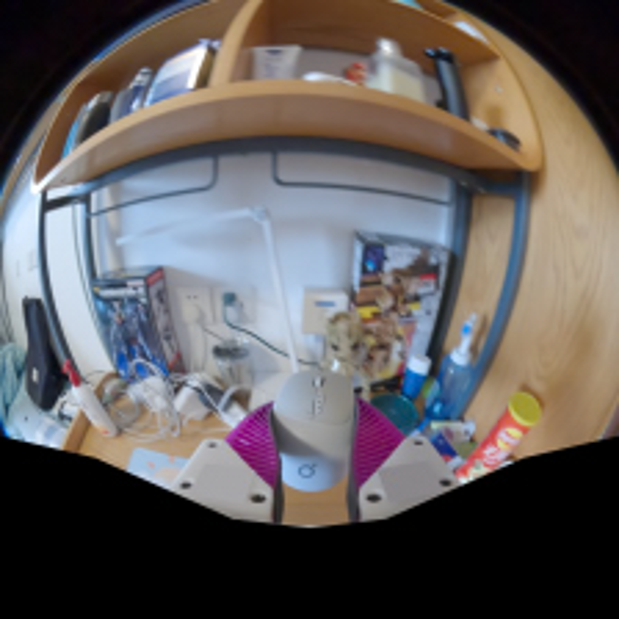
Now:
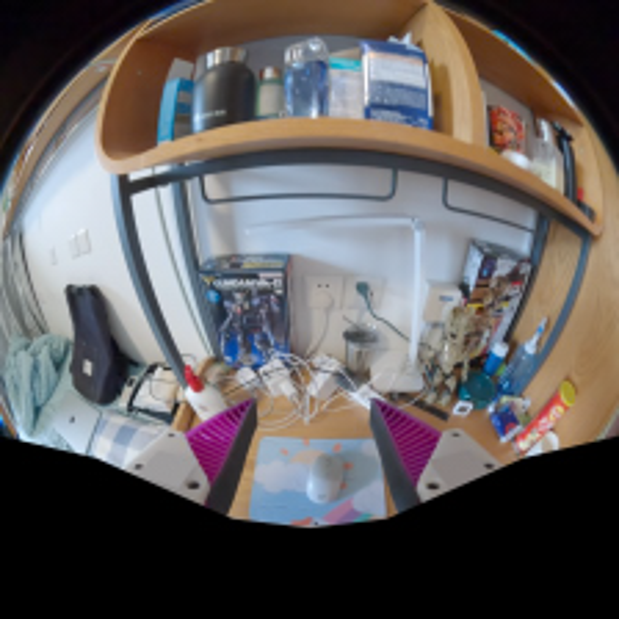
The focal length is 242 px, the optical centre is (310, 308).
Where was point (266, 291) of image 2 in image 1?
[134, 300]
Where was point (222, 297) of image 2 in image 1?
[106, 306]
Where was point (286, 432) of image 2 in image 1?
[156, 447]
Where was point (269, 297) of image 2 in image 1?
[137, 305]
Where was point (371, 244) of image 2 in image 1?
[234, 250]
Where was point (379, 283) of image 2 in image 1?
[249, 292]
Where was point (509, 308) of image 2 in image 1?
[424, 311]
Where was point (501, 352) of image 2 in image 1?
[420, 367]
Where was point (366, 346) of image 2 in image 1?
[235, 363]
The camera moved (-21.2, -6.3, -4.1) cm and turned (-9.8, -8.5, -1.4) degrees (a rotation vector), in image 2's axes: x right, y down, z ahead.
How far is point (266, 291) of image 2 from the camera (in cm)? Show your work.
Same point in image 1: (134, 300)
Lens distortion: too large to triangulate
Depth ~ 48.5 cm
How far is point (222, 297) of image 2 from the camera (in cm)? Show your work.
Same point in image 1: (106, 306)
Lens distortion: too large to triangulate
Depth ~ 49.9 cm
